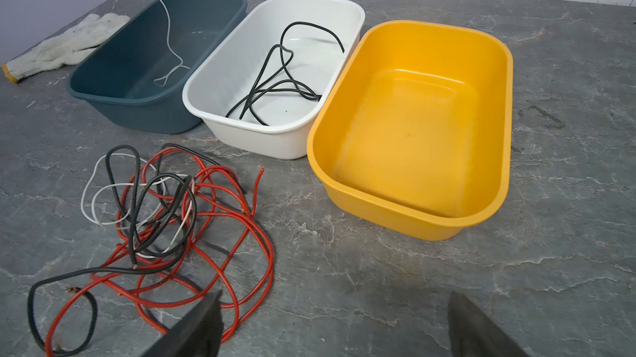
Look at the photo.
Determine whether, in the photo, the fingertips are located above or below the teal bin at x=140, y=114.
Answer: The fingertips appear below the teal bin at x=140, y=114 in the photo.
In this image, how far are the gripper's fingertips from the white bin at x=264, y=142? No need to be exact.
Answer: 20 centimeters away.
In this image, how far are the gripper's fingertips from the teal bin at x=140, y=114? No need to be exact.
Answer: 32 centimeters away.
